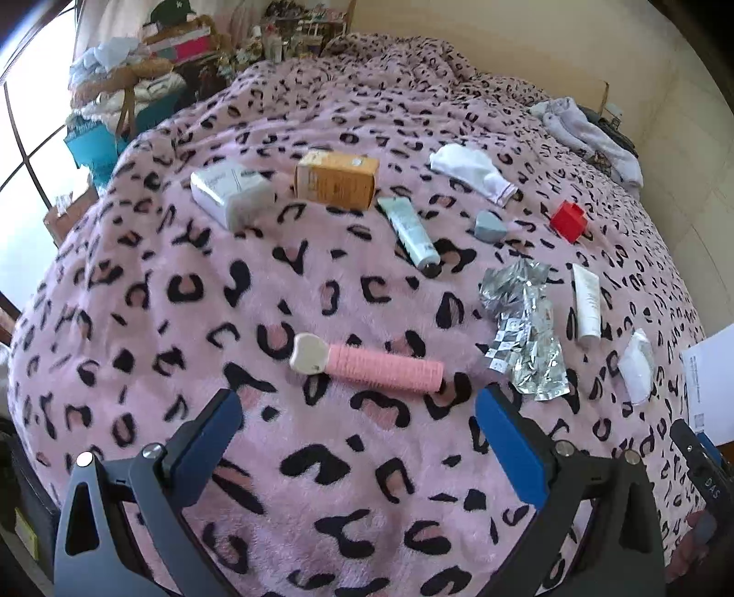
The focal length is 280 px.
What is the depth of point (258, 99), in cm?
41.8
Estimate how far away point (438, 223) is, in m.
0.295
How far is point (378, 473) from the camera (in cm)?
16.9
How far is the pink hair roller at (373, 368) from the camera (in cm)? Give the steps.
True size: about 10.6 cm
Edge pixels: (292, 350), (441, 384)
Apparent size = sqrt((441 - 292)^2 + (384 - 350)^2) = 153 px
Depth = focal length * true size / apparent size = 280 * 10.6 / 153 = 19.4 cm
